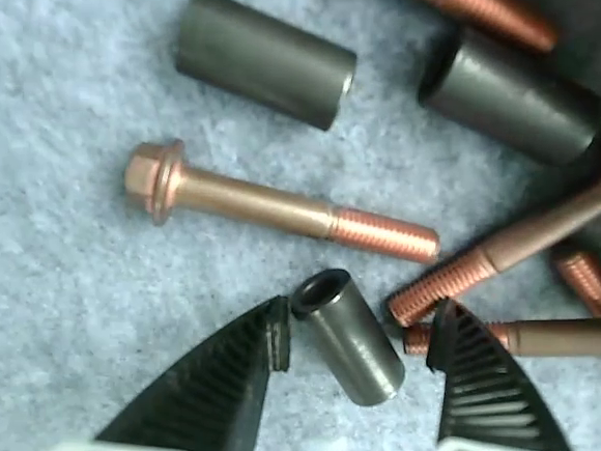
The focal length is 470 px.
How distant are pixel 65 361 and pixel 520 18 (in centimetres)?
14.6

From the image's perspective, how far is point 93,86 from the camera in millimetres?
107

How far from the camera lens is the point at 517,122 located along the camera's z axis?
0.090m

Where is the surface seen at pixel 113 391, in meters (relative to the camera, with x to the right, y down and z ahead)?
(-0.056, 0.049, 0.143)

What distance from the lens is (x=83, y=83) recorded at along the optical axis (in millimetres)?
106

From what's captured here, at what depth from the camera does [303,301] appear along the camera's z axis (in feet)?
0.383

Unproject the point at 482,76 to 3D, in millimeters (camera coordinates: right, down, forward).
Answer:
(34, -28, 86)

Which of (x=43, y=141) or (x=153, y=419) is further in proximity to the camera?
(x=43, y=141)

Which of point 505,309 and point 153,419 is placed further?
point 505,309

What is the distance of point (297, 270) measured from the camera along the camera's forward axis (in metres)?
0.122

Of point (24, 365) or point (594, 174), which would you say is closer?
point (594, 174)

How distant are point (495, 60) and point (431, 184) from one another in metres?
0.032

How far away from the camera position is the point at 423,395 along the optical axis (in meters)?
0.136

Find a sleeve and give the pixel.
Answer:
(347, 336)

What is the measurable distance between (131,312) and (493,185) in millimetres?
101

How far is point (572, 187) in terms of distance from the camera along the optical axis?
0.357ft

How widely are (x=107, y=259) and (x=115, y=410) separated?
2.06 inches

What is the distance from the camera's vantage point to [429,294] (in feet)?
0.379
